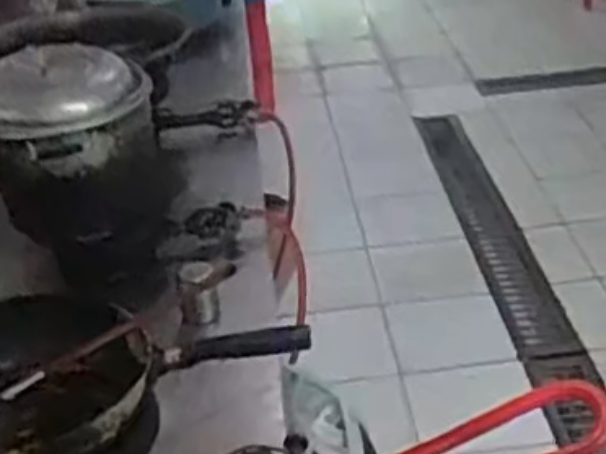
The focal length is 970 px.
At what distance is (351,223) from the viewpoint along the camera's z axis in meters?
2.853

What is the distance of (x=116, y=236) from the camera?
60.60 inches

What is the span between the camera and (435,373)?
2.311 m

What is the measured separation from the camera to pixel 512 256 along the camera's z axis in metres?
2.743

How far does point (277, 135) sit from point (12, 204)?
0.796 m

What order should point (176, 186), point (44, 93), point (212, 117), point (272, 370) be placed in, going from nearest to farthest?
point (272, 370), point (44, 93), point (176, 186), point (212, 117)

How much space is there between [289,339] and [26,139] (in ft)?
1.716

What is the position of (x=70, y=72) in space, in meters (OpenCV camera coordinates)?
(-0.334, -0.223, 1.472)

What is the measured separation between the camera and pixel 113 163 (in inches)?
54.94

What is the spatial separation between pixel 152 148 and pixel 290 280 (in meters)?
0.502

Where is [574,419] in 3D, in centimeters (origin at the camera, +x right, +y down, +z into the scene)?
(60.5, 42.9, 210.6)

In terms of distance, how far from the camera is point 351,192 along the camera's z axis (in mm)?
2984

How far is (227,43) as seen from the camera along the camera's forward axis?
2.658 meters

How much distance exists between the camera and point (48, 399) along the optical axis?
111.1 centimetres

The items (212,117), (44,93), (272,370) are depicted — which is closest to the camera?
(272,370)

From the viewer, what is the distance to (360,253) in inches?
109.12

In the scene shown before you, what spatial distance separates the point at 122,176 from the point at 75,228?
16.3 centimetres

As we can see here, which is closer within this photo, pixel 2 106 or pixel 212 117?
pixel 2 106

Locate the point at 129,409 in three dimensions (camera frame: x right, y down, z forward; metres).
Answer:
(-0.180, 0.191, 1.028)

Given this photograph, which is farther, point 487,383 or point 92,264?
point 487,383

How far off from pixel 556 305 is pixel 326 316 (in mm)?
625

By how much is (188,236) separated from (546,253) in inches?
57.56

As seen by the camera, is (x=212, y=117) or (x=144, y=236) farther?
(x=212, y=117)
